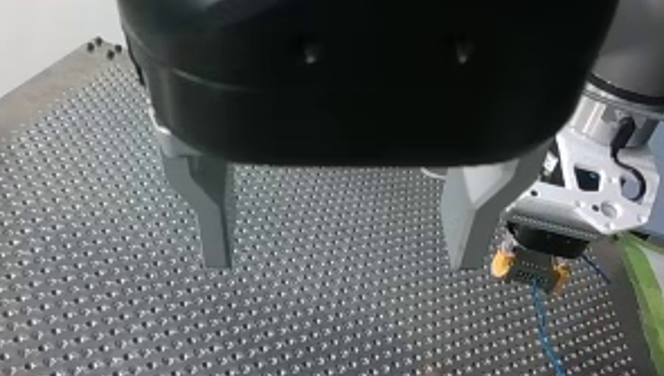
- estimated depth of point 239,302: 24.6 in.
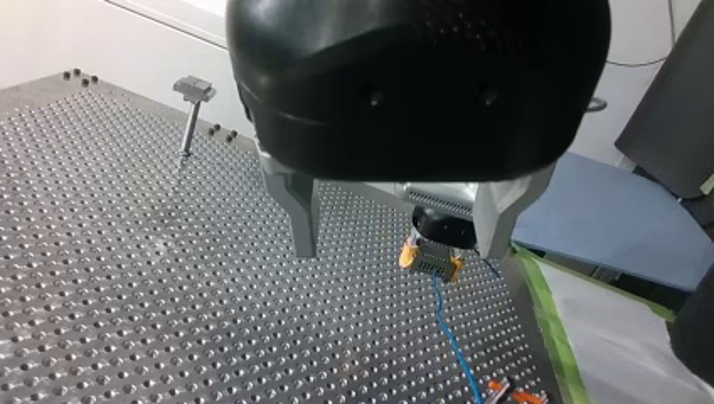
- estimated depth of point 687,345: 33.5 in.
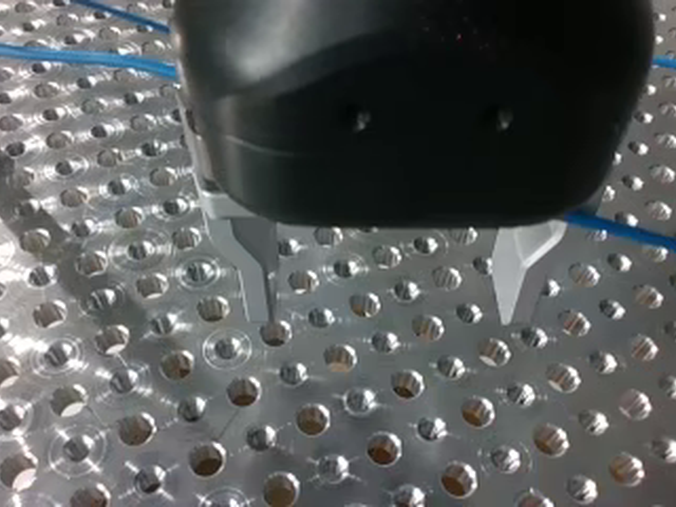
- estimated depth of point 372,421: 6.7 in.
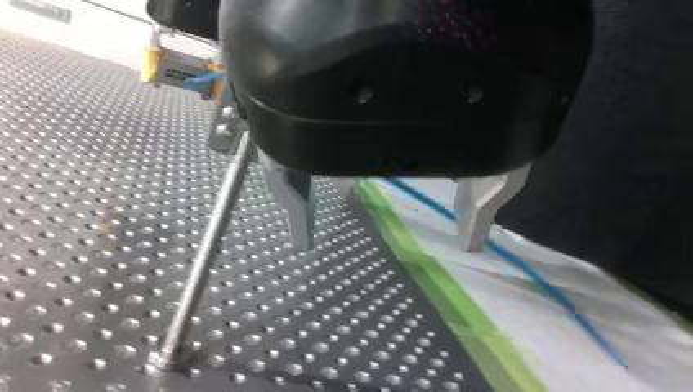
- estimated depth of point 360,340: 11.8 in.
